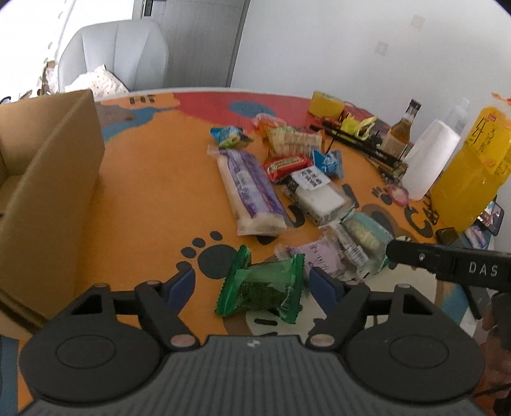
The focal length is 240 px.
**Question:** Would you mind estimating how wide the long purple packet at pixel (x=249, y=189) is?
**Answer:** Something like 5 centimetres.

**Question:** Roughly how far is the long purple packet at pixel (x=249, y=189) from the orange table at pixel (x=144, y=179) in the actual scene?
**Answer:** Looks like 12 centimetres.

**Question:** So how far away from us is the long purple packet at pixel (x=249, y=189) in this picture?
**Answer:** Its depth is about 23 centimetres.

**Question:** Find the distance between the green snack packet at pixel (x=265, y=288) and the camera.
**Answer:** Roughly 16 centimetres from the viewpoint.

